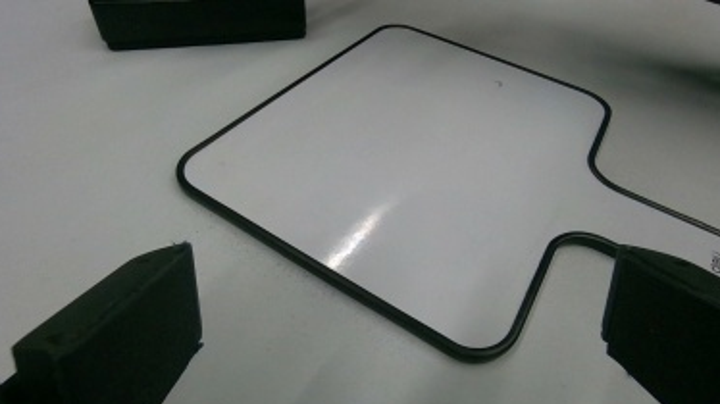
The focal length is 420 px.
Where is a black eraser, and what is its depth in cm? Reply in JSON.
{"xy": [137, 24], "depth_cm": 25.0}
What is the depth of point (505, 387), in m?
0.141
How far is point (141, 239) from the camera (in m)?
0.169
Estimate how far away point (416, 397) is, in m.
0.137
